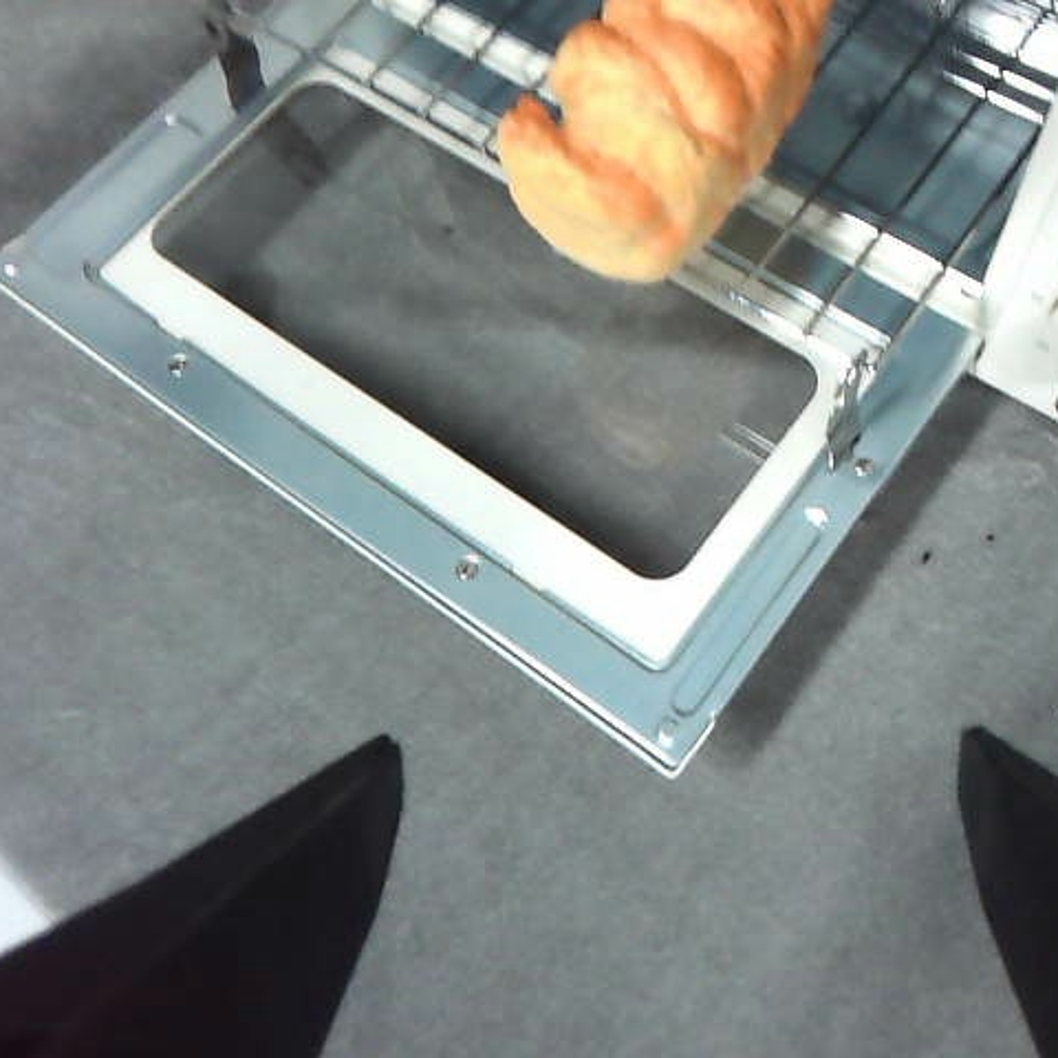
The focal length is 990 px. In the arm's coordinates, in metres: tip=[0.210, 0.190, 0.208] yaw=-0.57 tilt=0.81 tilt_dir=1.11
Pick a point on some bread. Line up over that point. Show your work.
Bread: at (677, 93)
Going straight down, the gripper lands at: (747, 895)
Gap right in the image ~ -0.008 m
Gap up in the image ~ 0.174 m
Image right, in the arm's axes = (cos(yaw), sin(yaw)) = (cos(-0.57), sin(-0.57)) = (0.842, -0.540)
Image up, in the arm's axes = (-sin(yaw), cos(yaw)) = (0.540, 0.842)
Move = gap right * image right + gap up * image up = -0.008 * (0.842, -0.540) + 0.174 * (0.540, 0.842) = (0.087, 0.151) m
Target = tip + move = (0.210, 0.190) + (0.087, 0.151) = (0.297, 0.341) m
Length of the move = sqrt(0.087**2 + 0.151**2) = 0.174 m
Lined up to begin with (within 0.02 m)? 0.174 >= 0.02, so no
